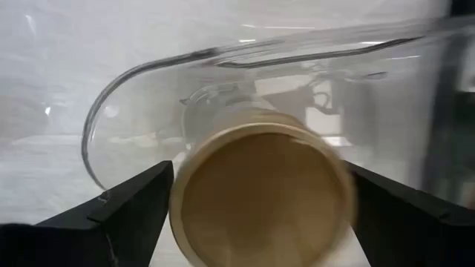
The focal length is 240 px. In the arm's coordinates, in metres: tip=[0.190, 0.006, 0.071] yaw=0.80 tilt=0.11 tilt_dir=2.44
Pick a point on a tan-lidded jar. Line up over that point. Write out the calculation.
Tan-lidded jar: pixel (263, 197)
Spot straight below the gripper: (258, 174)
Error right in the picture ~ 0.001 m
Error up in the picture ~ -0.002 m
Picture right, in the arm's axes = (cos(yaw), sin(yaw)) = (cos(0.80), sin(0.80)) = (0.697, 0.717)
Picture up, in the arm's axes = (-sin(yaw), cos(yaw)) = (-0.717, 0.697)
Move = error right * picture right + error up * picture up = 0.001 * (0.697, 0.717) + (-0.002) * (-0.717, 0.697) = (0.002, -0.001) m
Target = tip + move = (0.190, 0.006) + (0.002, -0.001) = (0.192, 0.005) m
Length of the move = sqrt(0.002**2 + (-0.001)**2) = 0.002 m
Lined up to begin with (within 0.02 m)? 0.002 < 0.02, so yes
